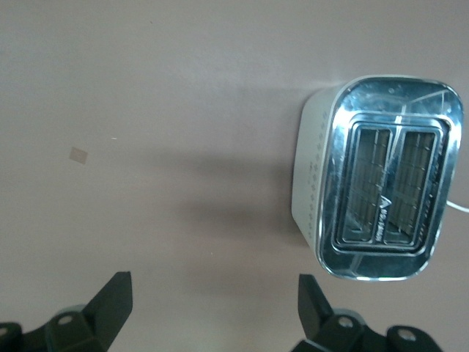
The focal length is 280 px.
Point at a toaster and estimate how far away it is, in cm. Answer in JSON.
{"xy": [379, 136], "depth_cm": 33.9}
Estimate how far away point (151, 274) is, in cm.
55.5
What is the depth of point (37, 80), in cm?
47.7
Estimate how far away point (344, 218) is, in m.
0.339
